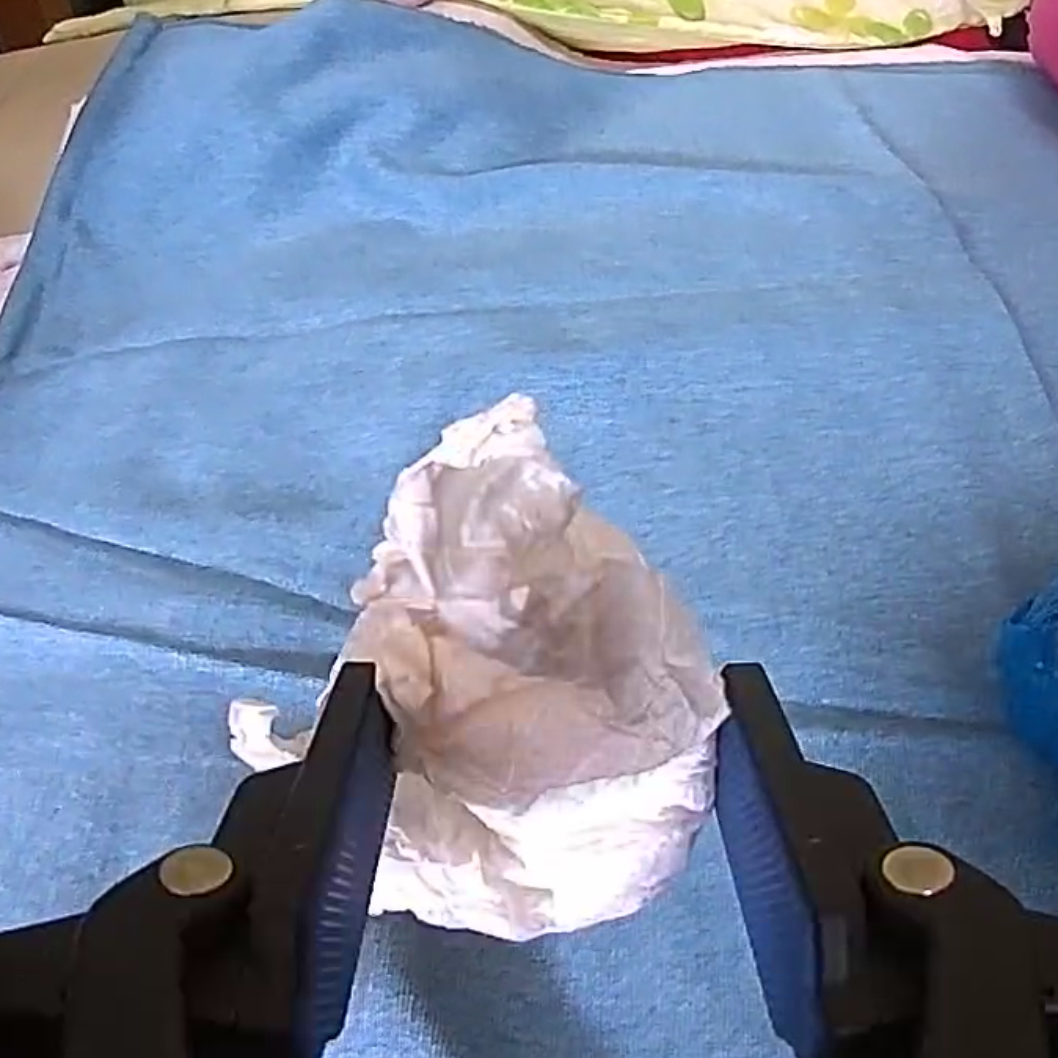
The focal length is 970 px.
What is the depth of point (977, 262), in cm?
42.1
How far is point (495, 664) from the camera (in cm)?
12.0
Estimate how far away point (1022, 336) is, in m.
0.376
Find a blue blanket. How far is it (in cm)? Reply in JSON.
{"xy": [543, 247], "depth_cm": 47.7}
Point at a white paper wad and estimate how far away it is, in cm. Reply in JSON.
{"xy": [543, 718], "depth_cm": 11.7}
